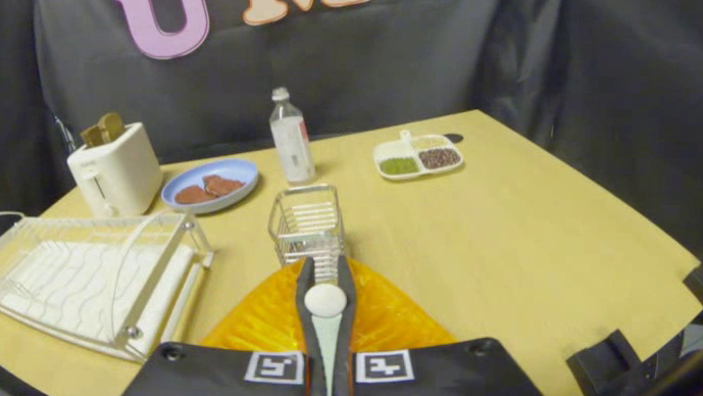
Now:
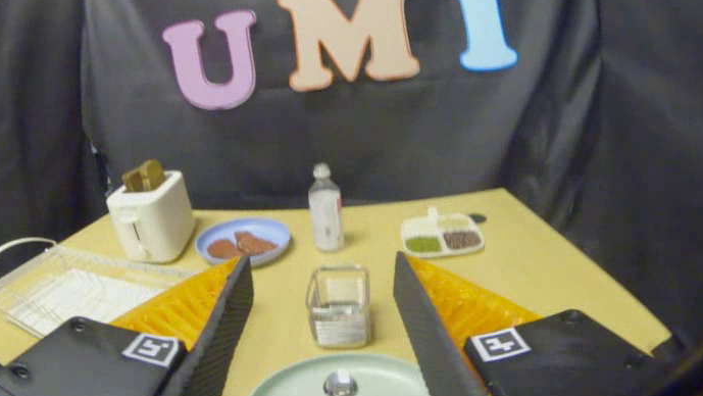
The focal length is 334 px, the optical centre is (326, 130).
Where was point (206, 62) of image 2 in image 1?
[159, 13]
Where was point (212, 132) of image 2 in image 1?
[172, 81]
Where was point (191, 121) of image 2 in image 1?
[149, 74]
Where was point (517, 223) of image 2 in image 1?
[497, 141]
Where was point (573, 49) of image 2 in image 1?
out of view
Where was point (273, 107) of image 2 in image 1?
[230, 47]
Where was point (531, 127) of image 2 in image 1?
[498, 49]
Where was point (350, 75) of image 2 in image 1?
[305, 4]
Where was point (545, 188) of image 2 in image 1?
[521, 106]
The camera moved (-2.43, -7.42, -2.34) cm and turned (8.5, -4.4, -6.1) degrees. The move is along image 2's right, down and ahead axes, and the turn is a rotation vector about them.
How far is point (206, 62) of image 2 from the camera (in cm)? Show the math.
Same point in image 1: (159, 13)
Lens distortion: too large to triangulate
Depth by eye ~ 90.5 cm
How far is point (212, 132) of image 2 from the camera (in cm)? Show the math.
Same point in image 1: (172, 81)
Lens distortion: too large to triangulate
Depth by eye ~ 93.9 cm
